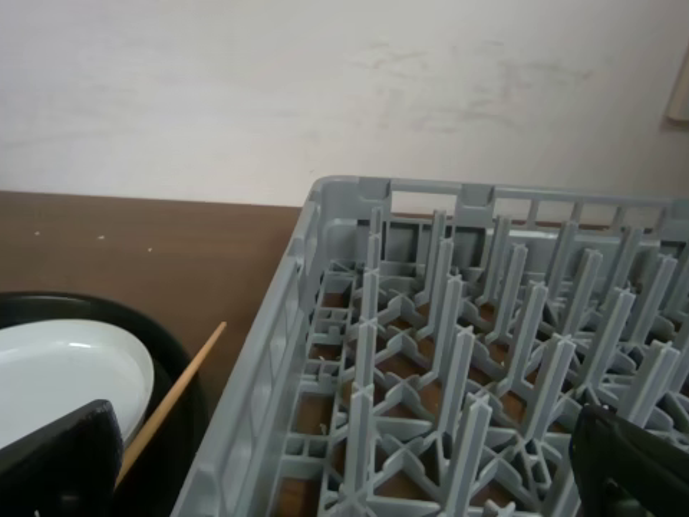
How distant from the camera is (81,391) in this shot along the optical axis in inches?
12.53

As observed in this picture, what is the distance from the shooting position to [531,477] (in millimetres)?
260

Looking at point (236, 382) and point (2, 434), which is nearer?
point (236, 382)

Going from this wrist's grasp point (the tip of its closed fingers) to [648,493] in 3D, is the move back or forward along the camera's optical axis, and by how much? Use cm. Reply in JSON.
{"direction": "back", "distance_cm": 2.2}

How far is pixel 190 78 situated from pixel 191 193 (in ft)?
0.489

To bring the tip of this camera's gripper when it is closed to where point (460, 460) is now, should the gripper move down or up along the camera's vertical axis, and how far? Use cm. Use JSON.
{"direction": "down", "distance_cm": 6.1}

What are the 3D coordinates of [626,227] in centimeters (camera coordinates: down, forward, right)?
(-2.7, 40.3, 24.4)

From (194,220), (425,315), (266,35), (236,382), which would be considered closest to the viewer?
(236,382)

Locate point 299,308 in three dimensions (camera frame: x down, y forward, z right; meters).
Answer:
(0.033, 0.313, -0.030)

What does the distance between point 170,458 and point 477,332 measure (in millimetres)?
257

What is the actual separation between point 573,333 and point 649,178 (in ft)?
1.084

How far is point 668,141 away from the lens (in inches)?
21.89

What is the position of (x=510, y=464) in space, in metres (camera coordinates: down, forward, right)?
(0.121, 0.273, 0.097)

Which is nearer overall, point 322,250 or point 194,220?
point 322,250

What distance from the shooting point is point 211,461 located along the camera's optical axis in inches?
6.62

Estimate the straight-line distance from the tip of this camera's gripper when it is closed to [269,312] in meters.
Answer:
0.159

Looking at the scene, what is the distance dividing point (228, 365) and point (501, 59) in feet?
1.448

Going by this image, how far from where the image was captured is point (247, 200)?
0.629 m

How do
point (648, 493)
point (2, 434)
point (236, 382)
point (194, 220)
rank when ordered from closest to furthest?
point (648, 493), point (236, 382), point (2, 434), point (194, 220)

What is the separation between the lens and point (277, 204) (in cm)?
62.9

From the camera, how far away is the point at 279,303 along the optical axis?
0.257 metres

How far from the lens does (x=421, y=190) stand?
43.9cm

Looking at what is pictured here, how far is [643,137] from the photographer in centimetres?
55.5

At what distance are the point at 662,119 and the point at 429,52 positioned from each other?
0.285 meters

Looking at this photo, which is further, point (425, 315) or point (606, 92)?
point (606, 92)

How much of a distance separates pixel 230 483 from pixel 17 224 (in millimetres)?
532

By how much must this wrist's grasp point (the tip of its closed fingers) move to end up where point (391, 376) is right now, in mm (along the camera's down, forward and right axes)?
(48, 231, 34)
